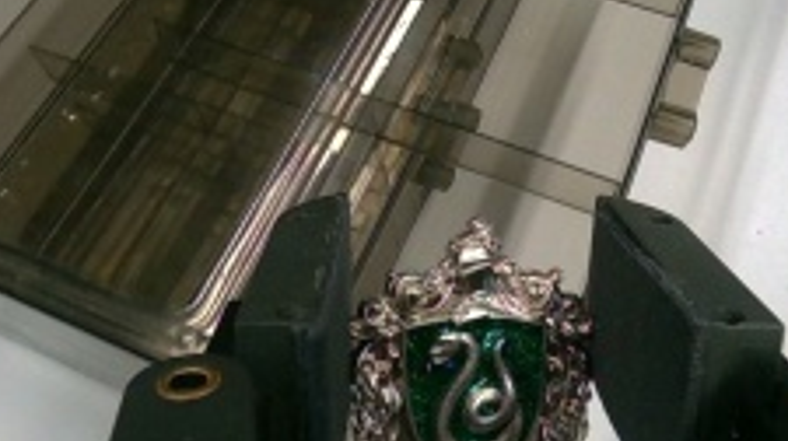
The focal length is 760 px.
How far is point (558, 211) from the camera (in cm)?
27.7
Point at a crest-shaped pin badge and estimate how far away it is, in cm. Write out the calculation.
Location: (474, 330)
Endpoints: (354, 366), (585, 372)
Size in pixels = sqrt((585 - 354)^2 + (372 - 366)^2) = 231 px
True size ≈ 2.8 cm
Depth = focal length * true size / size in pixels = 760 * 2.8 / 231 = 9.2 cm
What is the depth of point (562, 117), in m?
0.297
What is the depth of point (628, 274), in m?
0.086
